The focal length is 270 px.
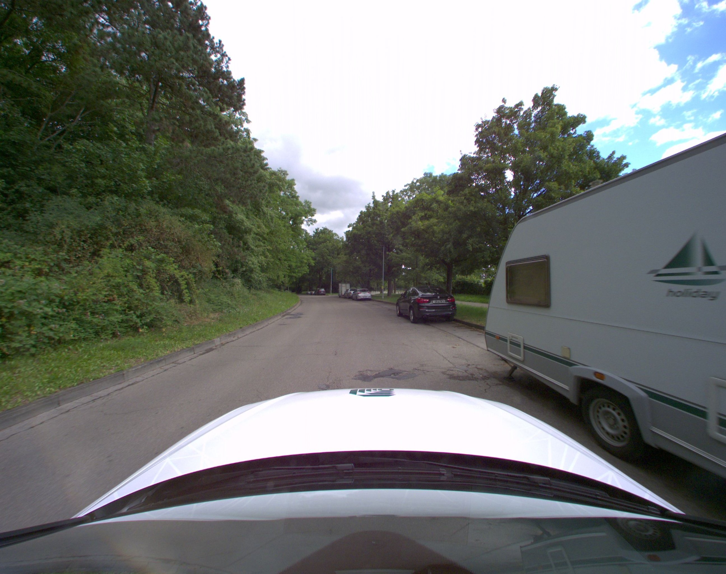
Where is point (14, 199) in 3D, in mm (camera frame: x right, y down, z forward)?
(-10991, -2645, 8458)

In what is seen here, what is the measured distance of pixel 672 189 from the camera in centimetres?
194

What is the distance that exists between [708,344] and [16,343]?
327 inches

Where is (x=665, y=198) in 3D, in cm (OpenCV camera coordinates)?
(217, -63, 198)

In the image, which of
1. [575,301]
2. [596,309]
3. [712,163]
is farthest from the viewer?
[575,301]

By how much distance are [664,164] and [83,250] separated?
40.3 ft

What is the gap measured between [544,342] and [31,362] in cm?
745

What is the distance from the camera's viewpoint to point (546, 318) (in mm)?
3277

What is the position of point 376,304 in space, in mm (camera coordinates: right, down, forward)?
(791, 1768, 25094)

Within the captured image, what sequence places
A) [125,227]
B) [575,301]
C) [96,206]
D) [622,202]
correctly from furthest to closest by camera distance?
[125,227]
[96,206]
[575,301]
[622,202]

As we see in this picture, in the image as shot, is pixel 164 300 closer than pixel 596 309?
No

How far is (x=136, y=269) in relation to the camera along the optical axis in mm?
7165

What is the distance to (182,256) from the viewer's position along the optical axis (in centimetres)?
859

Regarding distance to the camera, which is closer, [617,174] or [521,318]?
[617,174]

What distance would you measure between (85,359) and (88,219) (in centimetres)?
437

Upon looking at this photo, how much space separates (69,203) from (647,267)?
1202cm

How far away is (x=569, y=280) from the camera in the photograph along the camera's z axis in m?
2.91

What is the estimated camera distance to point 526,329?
368 centimetres

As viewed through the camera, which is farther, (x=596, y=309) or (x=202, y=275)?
(x=202, y=275)

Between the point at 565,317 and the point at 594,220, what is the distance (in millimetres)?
1043

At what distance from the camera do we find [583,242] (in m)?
2.71

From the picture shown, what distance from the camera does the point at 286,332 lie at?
31.8ft

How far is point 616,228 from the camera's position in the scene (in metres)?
2.37
